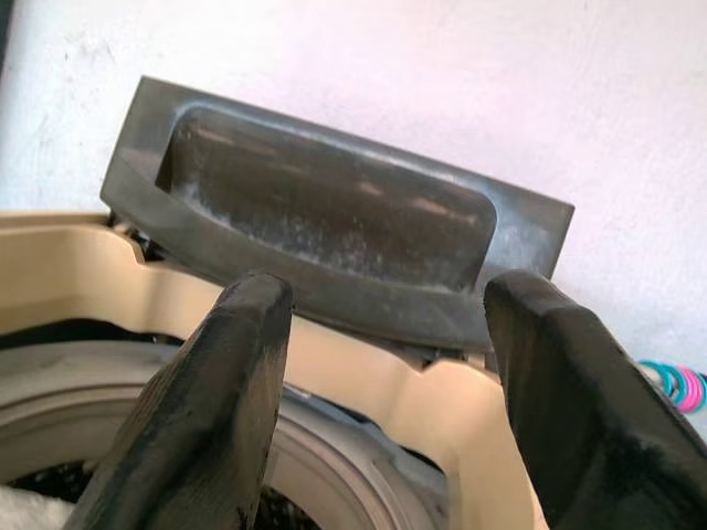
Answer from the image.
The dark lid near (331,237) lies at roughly 41 centimeters from the camera.
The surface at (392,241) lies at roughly 40 centimeters from the camera.
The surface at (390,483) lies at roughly 40 centimeters from the camera.
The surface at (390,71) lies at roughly 62 centimeters from the camera.
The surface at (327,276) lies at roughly 41 centimeters from the camera.
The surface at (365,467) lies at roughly 41 centimeters from the camera.
